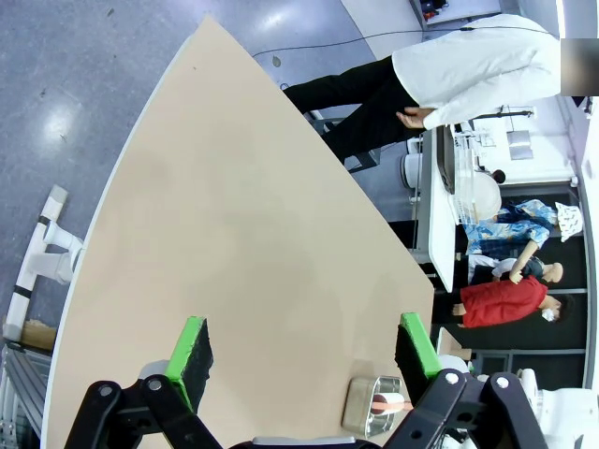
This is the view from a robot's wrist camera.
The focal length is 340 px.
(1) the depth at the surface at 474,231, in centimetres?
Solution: Approximately 187.8 cm.
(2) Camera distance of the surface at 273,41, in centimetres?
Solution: Somewhere near 180.5 cm.
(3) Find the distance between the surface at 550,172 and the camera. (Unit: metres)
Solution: Depth: 4.095 m.
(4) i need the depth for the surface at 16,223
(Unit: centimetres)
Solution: Approximately 73.1 cm.
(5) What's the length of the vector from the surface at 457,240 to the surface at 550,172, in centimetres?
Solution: It comes to 372.2 cm.
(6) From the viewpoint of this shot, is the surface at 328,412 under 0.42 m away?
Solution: no
